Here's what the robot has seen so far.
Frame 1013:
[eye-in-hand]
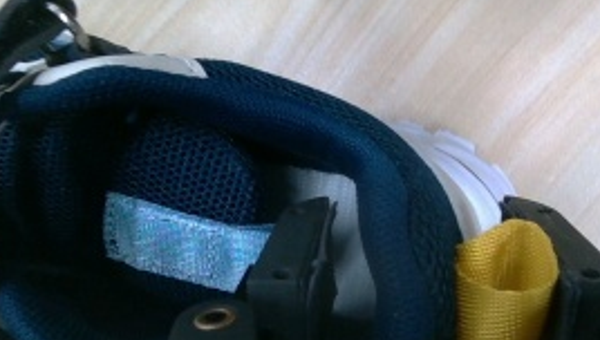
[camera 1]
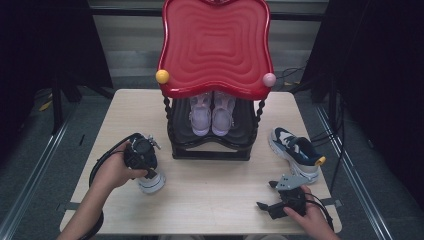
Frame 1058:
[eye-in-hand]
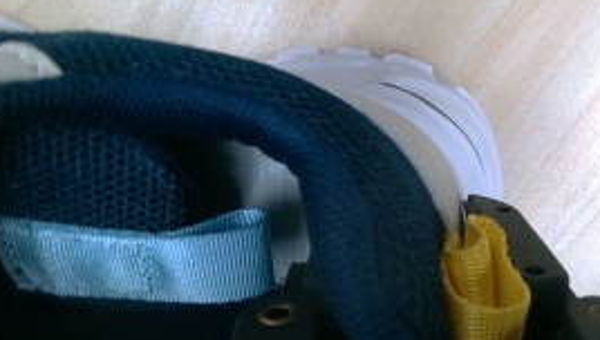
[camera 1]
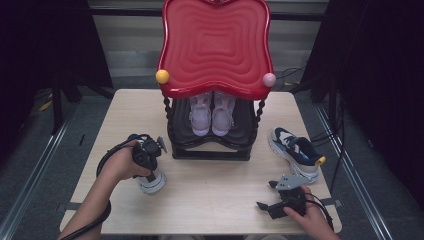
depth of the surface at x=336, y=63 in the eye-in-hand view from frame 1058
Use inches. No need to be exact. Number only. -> 6
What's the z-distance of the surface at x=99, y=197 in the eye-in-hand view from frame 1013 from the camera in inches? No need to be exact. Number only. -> 5
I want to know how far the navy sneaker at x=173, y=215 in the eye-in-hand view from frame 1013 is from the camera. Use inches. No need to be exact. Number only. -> 5
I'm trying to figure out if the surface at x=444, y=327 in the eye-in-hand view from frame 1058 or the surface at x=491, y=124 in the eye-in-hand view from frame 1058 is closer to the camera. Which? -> surface at x=444, y=327 in the eye-in-hand view from frame 1058
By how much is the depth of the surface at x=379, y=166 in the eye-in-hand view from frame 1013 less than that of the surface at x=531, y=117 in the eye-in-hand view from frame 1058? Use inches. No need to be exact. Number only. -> 3
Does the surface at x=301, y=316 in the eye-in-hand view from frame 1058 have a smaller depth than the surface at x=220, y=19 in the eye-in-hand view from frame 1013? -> yes
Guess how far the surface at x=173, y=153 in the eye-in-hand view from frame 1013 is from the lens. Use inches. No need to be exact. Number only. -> 5
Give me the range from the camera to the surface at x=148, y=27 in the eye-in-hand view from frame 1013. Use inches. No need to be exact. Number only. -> 7
